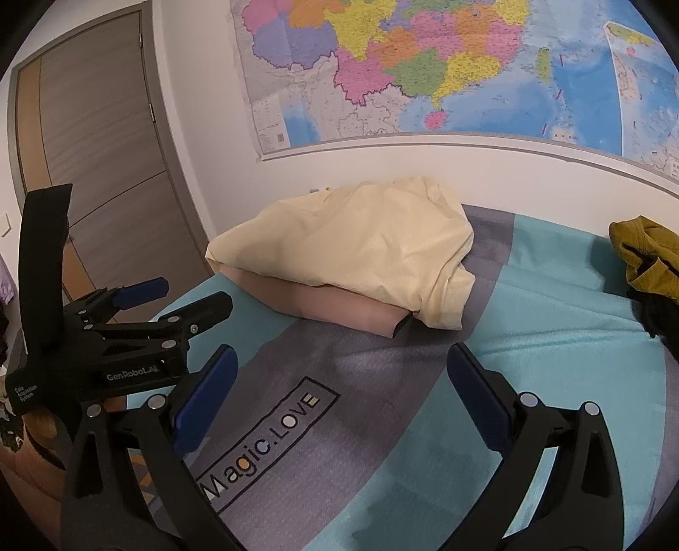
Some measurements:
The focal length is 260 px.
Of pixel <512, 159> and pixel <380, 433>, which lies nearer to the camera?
pixel <380, 433>
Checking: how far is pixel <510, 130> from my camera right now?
213 millimeters
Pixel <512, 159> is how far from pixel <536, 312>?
175 millimeters
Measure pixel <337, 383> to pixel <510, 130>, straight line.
324 millimeters
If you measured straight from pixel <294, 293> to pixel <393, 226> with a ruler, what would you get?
128 millimeters
